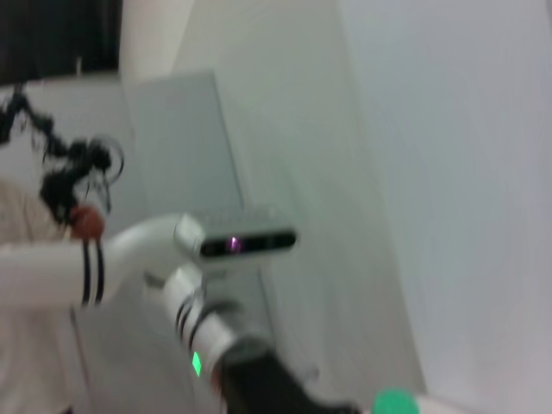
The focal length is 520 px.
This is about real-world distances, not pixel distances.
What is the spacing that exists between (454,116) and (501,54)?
110 millimetres

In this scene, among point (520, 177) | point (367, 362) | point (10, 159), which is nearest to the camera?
point (520, 177)

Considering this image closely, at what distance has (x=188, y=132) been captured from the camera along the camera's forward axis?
1.835 m

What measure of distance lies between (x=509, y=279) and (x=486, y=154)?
0.529ft

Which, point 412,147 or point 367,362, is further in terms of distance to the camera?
point 367,362

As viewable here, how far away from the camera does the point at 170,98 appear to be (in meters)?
1.845

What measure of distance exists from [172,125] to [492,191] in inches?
53.33

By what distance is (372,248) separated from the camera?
106.1 centimetres

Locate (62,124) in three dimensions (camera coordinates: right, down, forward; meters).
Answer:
(-0.718, -0.274, 1.725)

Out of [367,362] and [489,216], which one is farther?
[367,362]

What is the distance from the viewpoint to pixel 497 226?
2.213 feet

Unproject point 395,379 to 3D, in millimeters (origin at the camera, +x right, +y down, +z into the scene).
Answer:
(233, 353, 1080)

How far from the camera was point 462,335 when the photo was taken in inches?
30.67

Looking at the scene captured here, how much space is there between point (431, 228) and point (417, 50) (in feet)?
0.860

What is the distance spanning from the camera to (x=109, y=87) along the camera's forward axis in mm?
1797

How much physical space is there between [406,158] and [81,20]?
15.509ft

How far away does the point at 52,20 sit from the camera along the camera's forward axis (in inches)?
185.28

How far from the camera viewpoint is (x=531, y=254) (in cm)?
63.1

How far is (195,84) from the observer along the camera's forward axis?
187.4 centimetres

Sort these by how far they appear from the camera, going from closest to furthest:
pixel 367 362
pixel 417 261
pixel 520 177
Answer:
pixel 520 177 < pixel 417 261 < pixel 367 362

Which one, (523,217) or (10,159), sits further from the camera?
(10,159)

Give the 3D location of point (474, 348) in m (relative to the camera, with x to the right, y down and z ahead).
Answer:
(0.278, 0.202, 0.760)

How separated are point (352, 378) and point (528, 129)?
2.753ft
